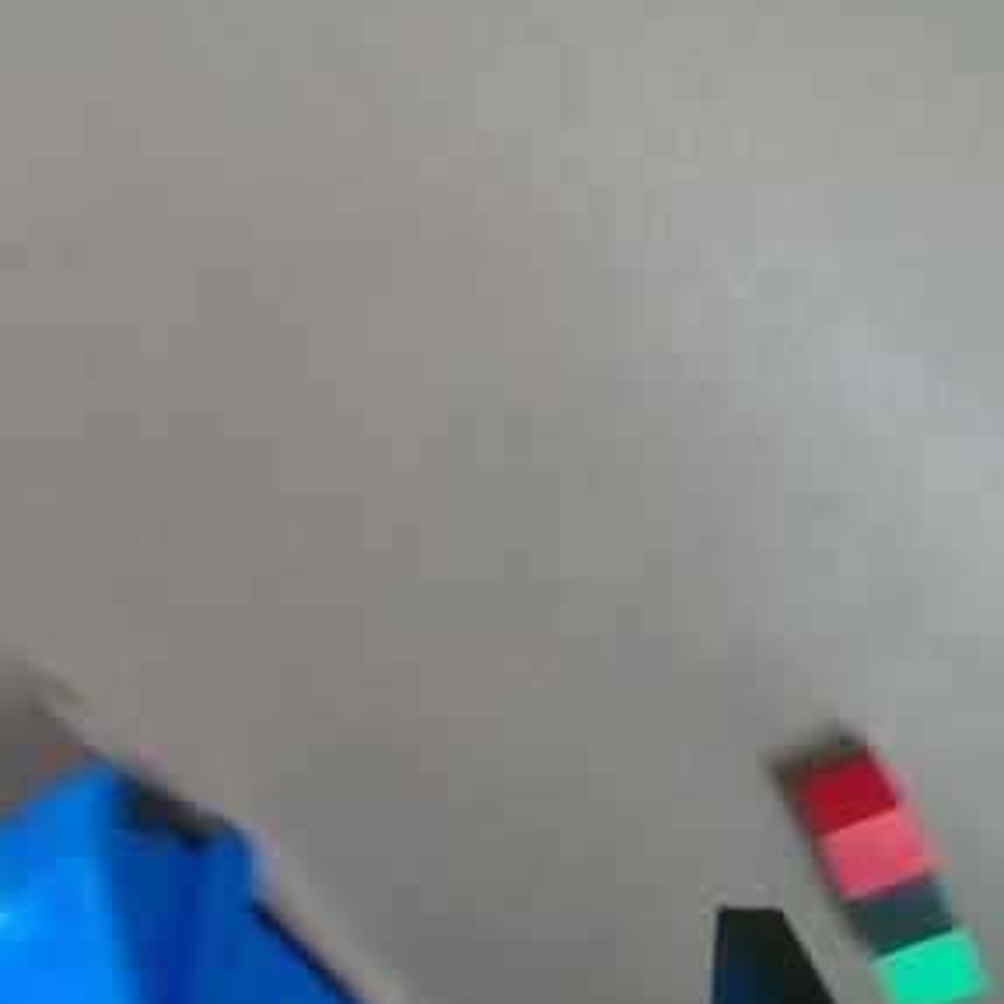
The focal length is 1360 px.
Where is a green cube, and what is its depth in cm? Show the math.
Position in the image: (932, 974)
Edges: (888, 991), (976, 957)
Span in the image = sqrt((976 - 888)**2 + (991 - 957)**2) = 94 px
Real span ~ 3.6 cm
Distance = focal length * real span / span in the image = 1360 * 3.6 / 94 = 52.1 cm
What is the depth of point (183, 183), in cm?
42.7
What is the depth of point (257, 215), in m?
0.430
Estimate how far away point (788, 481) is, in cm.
46.0
